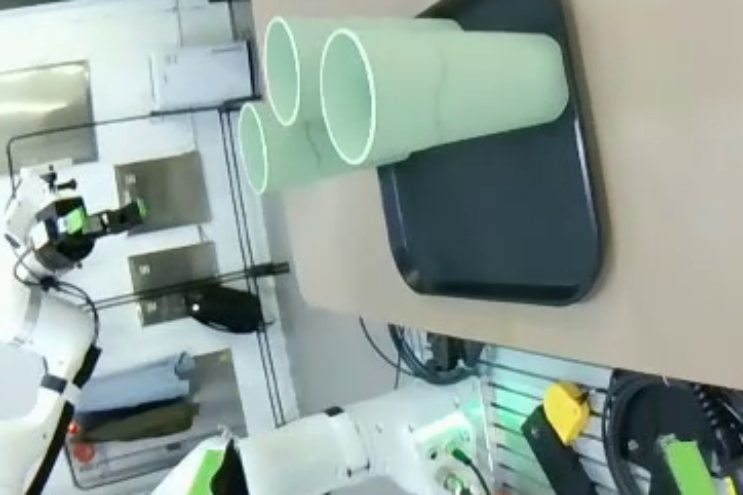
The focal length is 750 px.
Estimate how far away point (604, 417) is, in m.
0.753
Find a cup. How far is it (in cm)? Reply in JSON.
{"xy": [401, 93], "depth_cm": 43.7}
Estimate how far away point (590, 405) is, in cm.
80.4
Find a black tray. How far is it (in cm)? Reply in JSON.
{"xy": [493, 216], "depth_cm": 62.9}
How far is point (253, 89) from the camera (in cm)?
423.7
